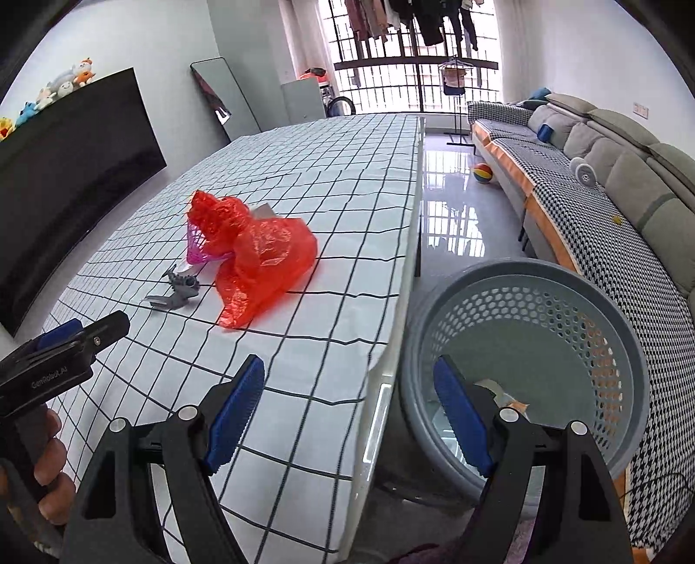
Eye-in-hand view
**Please compute the straight-line distance between the surface at (220, 460) and the floor at (452, 217).
A) 1781 millimeters B) 2956 millimeters**
A)

**What's the depth to the floor at (452, 217)?
A) 408 millimeters B) 3154 millimeters C) 1595 millimeters D) 807 millimeters**
C)

**Judging from the image, how far is the surface at (368, 71) from the surface at (265, 92)?
A) 5857 millimeters B) 3396 millimeters C) 10102 millimeters D) 1969 millimeters**
D)

